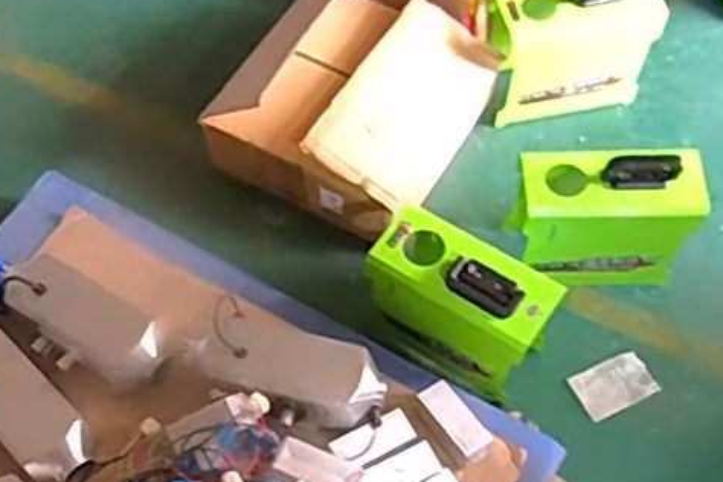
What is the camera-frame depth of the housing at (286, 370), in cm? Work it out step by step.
Opposite edges: (204, 331), (384, 401)
Actual span across the view ~ 31.5 cm
Apparent span = sqrt((384 - 204)**2 + (401 - 331)**2) = 193 px
Focal length ~ 860 px
Distance from the camera = focal length * actual span / apparent span = 860 * 31.5 / 193 = 140.4 cm
